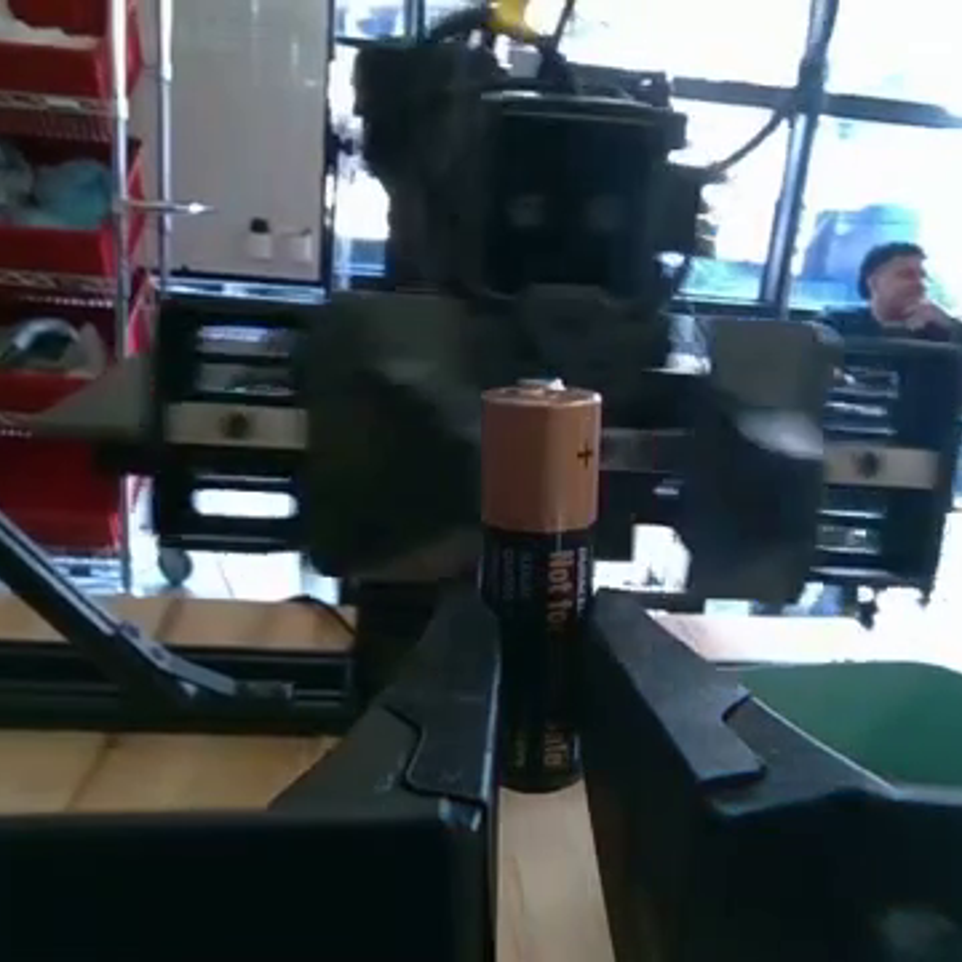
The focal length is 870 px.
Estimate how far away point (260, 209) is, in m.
2.67
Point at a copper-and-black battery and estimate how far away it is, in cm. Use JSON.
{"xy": [535, 415], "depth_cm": 9.4}
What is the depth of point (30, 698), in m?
0.51
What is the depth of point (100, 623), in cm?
49.6
